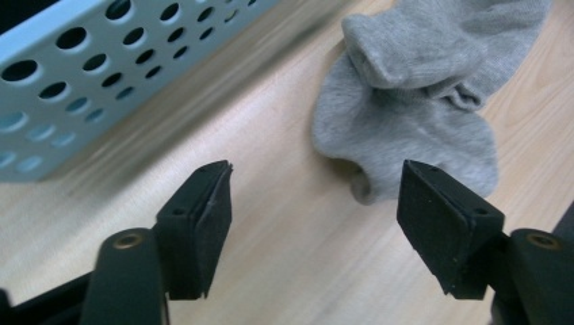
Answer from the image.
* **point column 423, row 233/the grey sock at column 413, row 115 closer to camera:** point column 423, row 233
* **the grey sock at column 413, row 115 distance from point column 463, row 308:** 0.12 m
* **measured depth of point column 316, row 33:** 0.17 m
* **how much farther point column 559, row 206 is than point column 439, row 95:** 0.04 m
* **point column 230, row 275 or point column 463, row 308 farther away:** point column 463, row 308
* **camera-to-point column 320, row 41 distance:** 0.17 m
